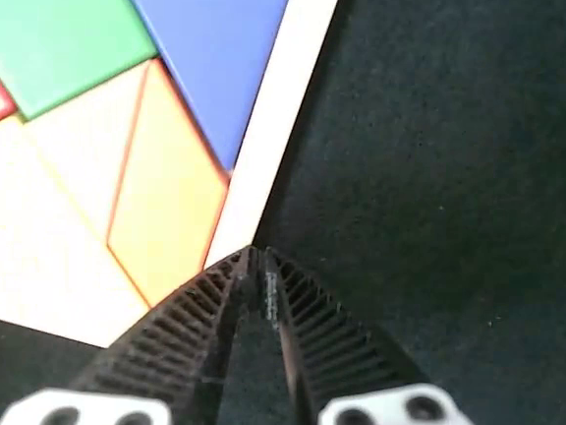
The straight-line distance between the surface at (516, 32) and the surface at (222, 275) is 91 mm.
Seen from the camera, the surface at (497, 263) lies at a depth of 124 mm.
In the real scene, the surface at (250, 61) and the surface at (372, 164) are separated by 40 mm, point to point.
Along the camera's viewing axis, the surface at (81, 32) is 103 mm out.
